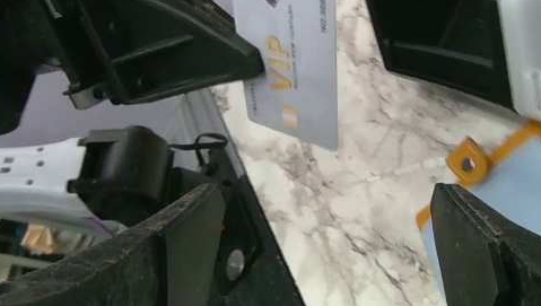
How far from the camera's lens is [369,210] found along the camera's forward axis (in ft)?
1.191

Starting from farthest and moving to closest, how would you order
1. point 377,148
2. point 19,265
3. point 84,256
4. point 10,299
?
point 19,265, point 377,148, point 84,256, point 10,299

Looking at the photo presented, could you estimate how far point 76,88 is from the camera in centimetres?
26.0

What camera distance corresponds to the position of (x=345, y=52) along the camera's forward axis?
18.08 inches

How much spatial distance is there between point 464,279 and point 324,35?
0.372 feet

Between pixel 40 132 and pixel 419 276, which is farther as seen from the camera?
pixel 40 132

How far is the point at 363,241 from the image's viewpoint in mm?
359

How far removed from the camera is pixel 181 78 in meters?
0.250

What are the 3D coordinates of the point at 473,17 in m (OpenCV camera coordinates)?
(0.146, -0.097, 0.329)

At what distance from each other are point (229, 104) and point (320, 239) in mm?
293

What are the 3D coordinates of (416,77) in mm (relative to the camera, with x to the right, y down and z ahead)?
(98, -51, 317)

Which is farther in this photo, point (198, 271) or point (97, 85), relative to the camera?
point (97, 85)

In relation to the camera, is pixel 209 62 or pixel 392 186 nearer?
pixel 209 62

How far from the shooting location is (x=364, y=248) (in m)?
0.356

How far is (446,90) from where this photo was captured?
0.332 m

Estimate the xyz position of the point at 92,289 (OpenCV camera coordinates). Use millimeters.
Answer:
(-26, 20, 79)

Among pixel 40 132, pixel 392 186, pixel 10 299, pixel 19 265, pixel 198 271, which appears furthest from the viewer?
pixel 19 265

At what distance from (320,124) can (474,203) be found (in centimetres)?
10.9

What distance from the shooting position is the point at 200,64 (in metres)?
0.237

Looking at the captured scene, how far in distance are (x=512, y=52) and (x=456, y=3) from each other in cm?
13.4

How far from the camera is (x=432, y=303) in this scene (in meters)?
0.291

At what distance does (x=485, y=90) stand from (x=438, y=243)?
0.158m
